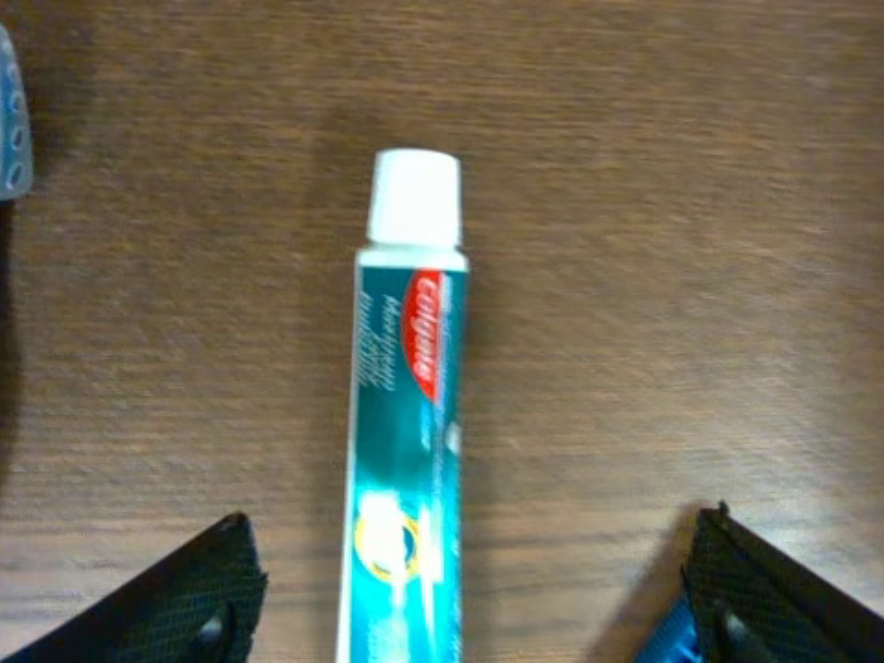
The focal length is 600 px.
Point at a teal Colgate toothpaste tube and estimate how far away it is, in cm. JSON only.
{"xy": [400, 536], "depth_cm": 11.8}
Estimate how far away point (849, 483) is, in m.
0.14
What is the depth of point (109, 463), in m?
0.13
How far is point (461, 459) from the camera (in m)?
0.14
